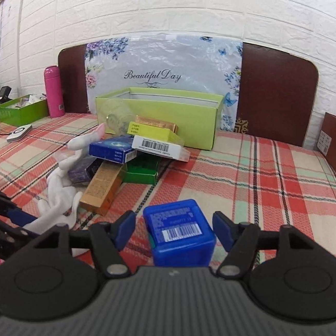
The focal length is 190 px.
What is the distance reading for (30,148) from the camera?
1.250 ft

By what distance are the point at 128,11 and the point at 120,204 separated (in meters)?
0.548

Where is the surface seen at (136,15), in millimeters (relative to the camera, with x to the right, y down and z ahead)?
(-97, -444, 429)

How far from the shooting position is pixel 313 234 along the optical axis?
195 mm

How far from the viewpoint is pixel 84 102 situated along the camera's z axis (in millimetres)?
604

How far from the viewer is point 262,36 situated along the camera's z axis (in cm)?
35.8

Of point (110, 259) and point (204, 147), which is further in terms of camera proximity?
point (204, 147)

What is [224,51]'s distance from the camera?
39.5cm

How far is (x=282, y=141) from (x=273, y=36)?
11.14 inches

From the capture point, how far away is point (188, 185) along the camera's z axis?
28.9 cm

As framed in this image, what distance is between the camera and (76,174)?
10.00 inches

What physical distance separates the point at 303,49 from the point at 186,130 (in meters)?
0.388

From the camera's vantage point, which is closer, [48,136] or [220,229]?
[220,229]

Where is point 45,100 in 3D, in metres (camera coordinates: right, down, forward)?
(-0.463, -0.251, 0.587)

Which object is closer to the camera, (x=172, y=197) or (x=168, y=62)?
(x=172, y=197)

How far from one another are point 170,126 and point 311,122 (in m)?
0.393

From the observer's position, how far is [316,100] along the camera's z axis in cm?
37.7
